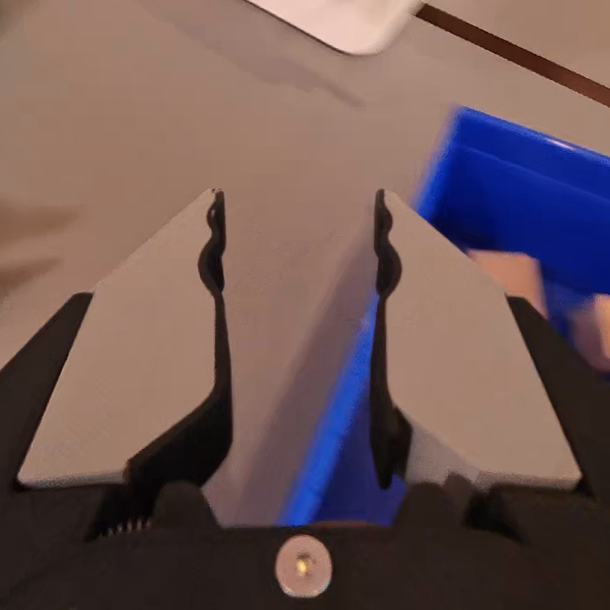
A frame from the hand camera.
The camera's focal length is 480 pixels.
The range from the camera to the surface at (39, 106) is 37 cm.
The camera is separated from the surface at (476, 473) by 7 cm.
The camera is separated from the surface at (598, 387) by 8 cm.
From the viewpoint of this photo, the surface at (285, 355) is 32 cm away.
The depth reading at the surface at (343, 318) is 33 cm.
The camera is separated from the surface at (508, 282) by 29 cm.
